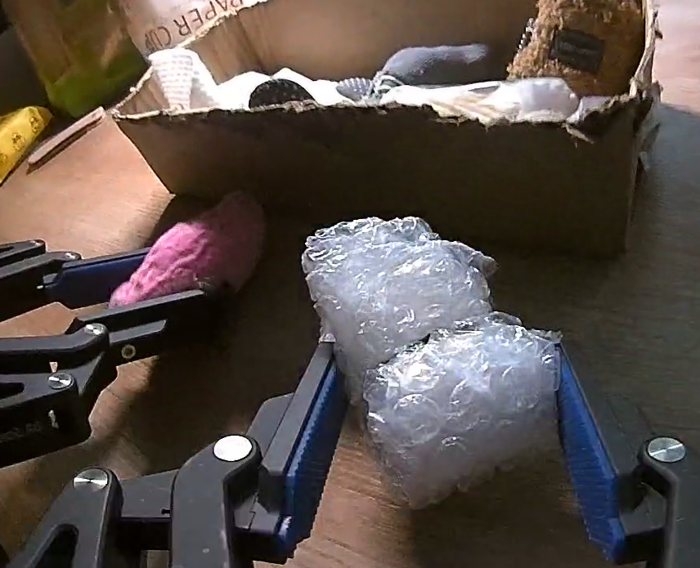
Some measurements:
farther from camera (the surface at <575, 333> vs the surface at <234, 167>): the surface at <234, 167>
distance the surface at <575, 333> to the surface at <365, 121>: 9.7 cm
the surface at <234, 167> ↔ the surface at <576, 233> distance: 14.8 cm
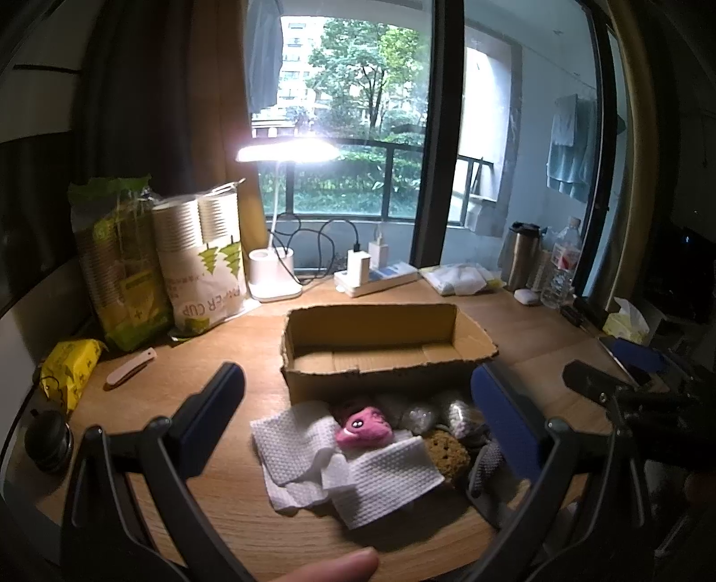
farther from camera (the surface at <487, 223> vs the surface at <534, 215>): the surface at <487, 223>
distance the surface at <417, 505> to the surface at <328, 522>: 8.6 cm
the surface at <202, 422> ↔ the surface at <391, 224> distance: 77.5 cm
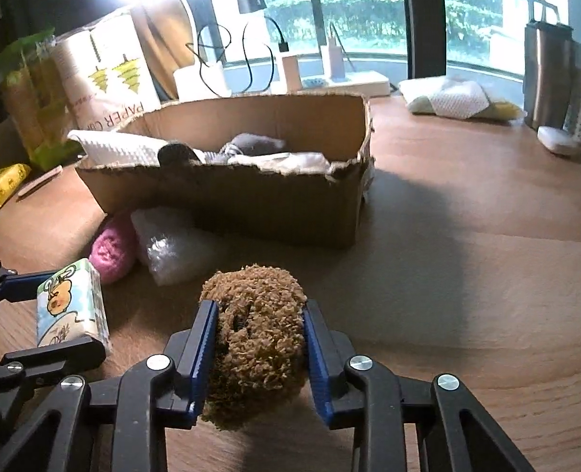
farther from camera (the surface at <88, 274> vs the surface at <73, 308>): the surface at <88, 274>
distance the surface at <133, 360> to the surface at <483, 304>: 22.3 cm
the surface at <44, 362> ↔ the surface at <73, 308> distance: 4.0 cm
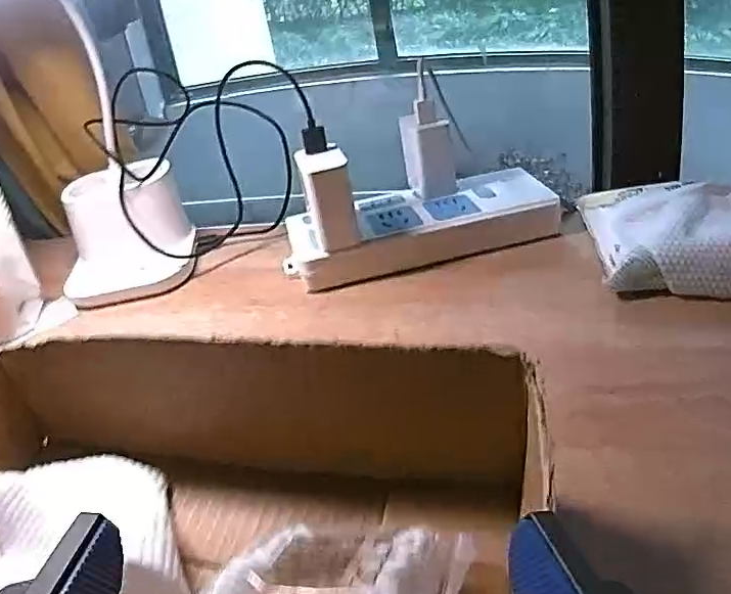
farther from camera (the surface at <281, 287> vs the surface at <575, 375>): the surface at <281, 287>
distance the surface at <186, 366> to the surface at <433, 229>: 20.8 cm
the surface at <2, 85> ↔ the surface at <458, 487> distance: 46.1 cm
